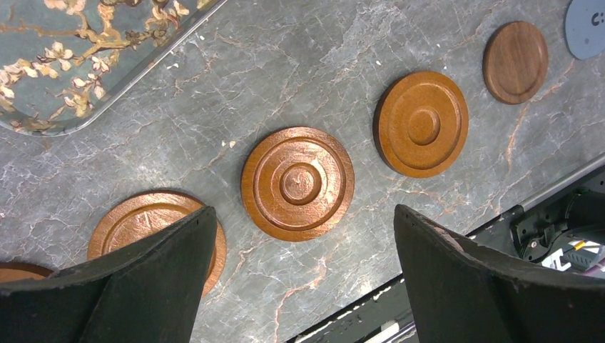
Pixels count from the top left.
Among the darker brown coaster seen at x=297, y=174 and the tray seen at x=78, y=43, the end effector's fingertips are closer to the darker brown coaster.
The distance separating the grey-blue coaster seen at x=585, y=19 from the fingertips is 44.8cm.
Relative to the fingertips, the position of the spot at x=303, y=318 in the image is lower.
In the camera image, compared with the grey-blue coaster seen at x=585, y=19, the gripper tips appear lower.
